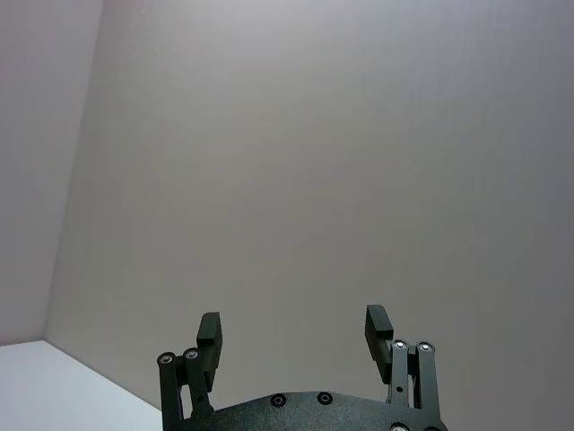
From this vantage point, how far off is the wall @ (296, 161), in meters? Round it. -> The camera is 0.44 meters from the wall @ (296, 161).
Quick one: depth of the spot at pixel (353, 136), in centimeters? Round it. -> About 40 centimeters.
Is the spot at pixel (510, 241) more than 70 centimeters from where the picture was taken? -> no
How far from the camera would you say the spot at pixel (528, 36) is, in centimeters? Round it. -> About 31 centimeters.
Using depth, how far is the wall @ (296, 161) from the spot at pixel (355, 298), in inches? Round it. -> Around 7 inches.
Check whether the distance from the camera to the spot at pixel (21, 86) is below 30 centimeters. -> no
